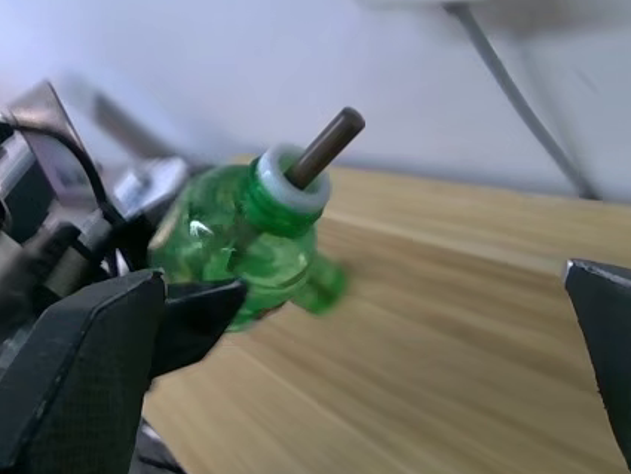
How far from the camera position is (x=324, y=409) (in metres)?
0.417

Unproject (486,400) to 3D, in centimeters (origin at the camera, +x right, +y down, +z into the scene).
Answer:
(9.8, 9.3, 33.4)

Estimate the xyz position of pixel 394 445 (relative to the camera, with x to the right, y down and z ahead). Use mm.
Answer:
(49, 129, 362)

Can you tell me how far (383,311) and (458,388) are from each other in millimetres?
88

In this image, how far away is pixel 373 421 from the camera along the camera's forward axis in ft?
1.254

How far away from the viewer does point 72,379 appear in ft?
0.220

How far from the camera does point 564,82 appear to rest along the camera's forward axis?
339 mm

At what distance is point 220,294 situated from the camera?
0.187m

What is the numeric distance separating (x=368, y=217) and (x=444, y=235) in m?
0.081

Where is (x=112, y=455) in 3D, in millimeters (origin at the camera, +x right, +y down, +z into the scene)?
(-27, 29, 77)

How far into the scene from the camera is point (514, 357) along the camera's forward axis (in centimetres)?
33.5

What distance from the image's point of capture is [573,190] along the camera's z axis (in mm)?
402

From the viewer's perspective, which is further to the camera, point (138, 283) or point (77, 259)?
point (77, 259)

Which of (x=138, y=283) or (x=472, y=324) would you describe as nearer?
(x=138, y=283)

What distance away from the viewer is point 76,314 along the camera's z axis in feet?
0.254

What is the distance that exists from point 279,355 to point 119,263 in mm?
246

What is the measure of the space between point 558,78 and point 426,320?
173 millimetres

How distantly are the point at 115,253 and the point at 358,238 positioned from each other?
0.254m

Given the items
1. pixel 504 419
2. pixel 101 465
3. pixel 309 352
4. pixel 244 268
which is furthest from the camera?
pixel 309 352

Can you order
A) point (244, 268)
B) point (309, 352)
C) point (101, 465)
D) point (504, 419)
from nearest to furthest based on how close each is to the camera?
point (101, 465) < point (244, 268) < point (504, 419) < point (309, 352)

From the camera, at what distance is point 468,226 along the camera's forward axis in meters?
0.399

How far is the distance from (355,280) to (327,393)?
0.089 meters

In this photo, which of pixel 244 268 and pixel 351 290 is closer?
pixel 244 268
